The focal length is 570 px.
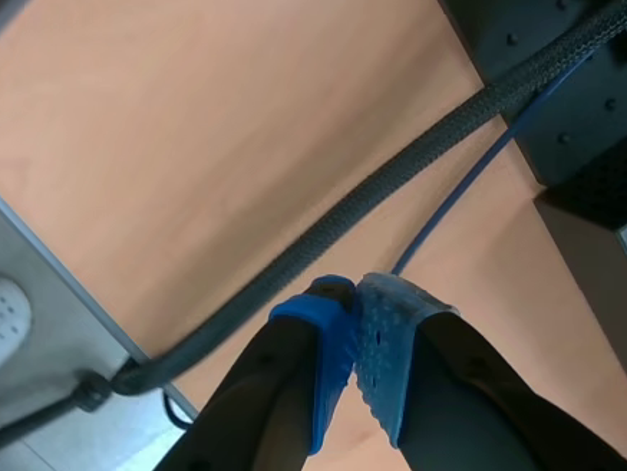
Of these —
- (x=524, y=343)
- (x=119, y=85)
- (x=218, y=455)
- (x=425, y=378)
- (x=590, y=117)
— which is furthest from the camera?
(x=524, y=343)

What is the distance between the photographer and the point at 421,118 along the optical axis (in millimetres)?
299

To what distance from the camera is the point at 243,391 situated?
0.081 m

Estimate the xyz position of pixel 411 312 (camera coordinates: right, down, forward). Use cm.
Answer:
(1.7, 1.4, 10.1)

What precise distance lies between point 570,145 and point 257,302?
18.5 cm

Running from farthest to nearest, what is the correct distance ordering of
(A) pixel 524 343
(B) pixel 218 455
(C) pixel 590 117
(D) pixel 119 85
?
1. (A) pixel 524 343
2. (C) pixel 590 117
3. (D) pixel 119 85
4. (B) pixel 218 455

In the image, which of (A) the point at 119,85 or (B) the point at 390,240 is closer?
(A) the point at 119,85

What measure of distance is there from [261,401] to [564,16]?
0.281 metres

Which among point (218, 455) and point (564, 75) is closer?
point (218, 455)

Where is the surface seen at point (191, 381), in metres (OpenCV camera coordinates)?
(-0.070, 0.084, 0.317)

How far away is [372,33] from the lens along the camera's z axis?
0.287 m

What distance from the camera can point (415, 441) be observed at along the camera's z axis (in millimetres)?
102

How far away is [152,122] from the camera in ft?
0.931

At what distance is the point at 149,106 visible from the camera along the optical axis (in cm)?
28.2

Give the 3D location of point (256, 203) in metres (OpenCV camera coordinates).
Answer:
(-0.030, -0.017, 0.299)

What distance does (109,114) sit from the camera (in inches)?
11.04

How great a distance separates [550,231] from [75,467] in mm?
1042

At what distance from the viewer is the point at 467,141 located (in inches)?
11.98

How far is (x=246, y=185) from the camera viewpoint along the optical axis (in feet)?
0.972

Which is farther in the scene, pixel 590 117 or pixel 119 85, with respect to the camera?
pixel 590 117

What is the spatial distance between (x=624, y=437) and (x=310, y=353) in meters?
0.356

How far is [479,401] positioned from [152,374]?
0.251 metres

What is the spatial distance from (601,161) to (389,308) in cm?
24.4
